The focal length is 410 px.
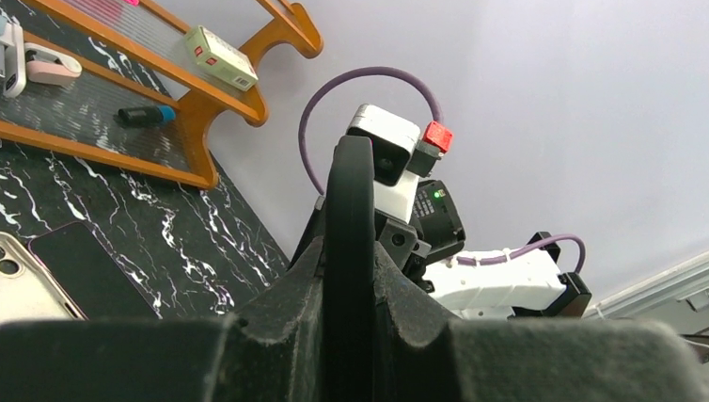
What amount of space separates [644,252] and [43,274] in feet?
2.969

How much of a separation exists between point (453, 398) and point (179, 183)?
68.3cm

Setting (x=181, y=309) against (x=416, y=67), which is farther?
(x=416, y=67)

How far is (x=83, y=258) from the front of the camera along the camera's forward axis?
17.15 inches

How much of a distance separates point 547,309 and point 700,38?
530mm

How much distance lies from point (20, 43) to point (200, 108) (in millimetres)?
272

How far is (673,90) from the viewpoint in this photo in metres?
0.664

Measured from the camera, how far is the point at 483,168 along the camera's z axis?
75.0 cm

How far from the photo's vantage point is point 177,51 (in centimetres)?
54.9

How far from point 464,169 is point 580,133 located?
0.677 feet

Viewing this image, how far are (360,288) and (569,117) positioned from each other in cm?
73.2

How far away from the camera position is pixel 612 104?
0.685m

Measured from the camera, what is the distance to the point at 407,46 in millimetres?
720

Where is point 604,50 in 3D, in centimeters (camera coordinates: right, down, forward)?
(41.4, -25.0, 66.6)

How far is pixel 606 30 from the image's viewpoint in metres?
0.658

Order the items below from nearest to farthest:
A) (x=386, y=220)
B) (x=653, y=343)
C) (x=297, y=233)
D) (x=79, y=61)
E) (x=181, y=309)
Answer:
(x=653, y=343)
(x=386, y=220)
(x=181, y=309)
(x=79, y=61)
(x=297, y=233)

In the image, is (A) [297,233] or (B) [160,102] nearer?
(B) [160,102]

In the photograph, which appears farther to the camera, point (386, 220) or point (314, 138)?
point (314, 138)

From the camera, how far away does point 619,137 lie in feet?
2.288

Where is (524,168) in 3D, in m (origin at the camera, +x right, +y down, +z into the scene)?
(0.309, -0.060, 0.738)

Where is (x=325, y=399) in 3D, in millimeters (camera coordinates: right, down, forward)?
(-7, 46, 94)

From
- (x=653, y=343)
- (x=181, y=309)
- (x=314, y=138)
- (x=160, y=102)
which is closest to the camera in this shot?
(x=653, y=343)

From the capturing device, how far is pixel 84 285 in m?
0.418
